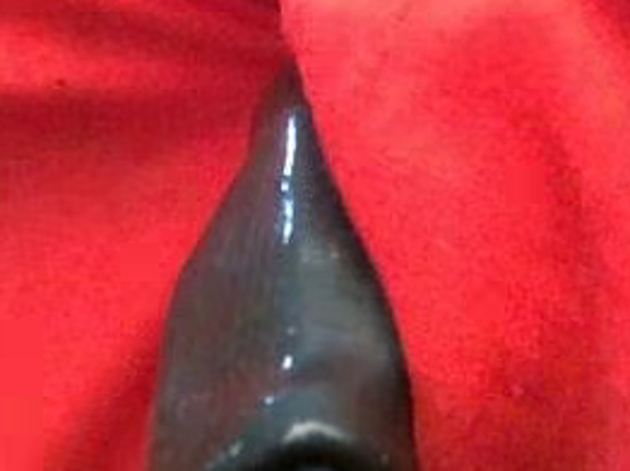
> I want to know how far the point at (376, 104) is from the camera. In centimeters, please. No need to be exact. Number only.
6
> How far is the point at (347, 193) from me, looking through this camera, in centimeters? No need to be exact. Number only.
6
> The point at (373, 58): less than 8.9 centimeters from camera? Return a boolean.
True
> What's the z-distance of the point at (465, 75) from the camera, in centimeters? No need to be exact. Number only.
6
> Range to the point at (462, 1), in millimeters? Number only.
63
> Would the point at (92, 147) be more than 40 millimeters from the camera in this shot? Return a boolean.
True
